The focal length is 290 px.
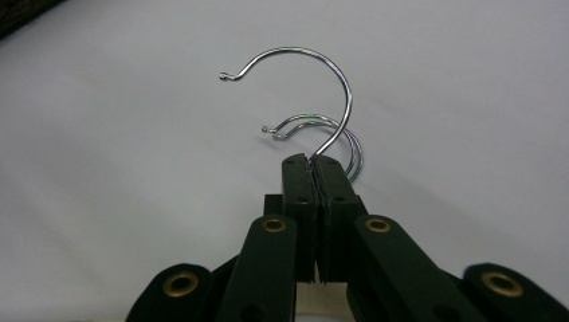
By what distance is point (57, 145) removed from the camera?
184 mm

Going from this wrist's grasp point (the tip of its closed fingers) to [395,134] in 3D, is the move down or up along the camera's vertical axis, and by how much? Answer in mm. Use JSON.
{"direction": "up", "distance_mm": 21}

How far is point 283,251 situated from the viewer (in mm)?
63

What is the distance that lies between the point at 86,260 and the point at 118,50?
0.158 metres

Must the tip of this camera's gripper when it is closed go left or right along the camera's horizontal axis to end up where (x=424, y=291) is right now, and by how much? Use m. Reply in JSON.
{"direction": "right", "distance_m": 0.016}

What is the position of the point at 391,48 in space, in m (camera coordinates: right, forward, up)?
(0.074, 0.201, 0.077)

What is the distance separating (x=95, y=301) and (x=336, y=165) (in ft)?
0.429

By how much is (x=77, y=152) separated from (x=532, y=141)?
10.49 inches

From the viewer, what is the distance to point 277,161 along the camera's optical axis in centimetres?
16.6

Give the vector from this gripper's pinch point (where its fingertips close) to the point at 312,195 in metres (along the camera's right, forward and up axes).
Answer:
(-0.001, -0.027, -0.004)

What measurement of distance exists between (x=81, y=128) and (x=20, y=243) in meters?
0.075

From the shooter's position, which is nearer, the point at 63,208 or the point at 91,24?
the point at 63,208

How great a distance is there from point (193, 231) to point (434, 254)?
0.118m

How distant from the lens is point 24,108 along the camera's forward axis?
201 mm

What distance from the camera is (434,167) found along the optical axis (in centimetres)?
15.7

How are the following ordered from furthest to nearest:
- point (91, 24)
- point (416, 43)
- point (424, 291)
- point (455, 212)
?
1. point (91, 24)
2. point (416, 43)
3. point (455, 212)
4. point (424, 291)

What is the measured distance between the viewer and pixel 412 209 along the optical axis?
0.481 feet

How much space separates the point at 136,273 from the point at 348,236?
11.6 cm

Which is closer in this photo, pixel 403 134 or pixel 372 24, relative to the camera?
pixel 403 134

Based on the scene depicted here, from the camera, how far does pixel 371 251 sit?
6.3 cm

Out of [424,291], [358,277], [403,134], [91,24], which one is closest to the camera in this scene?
[424,291]

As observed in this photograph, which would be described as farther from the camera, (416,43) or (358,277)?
(416,43)

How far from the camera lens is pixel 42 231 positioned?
15.7 cm

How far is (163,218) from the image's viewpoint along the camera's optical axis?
155 mm

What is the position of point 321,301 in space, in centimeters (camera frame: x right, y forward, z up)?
(1.6, 12.8, -6.2)

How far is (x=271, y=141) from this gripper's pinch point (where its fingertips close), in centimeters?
6.5

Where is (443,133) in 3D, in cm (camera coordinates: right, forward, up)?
(9.1, 16.6, 1.6)
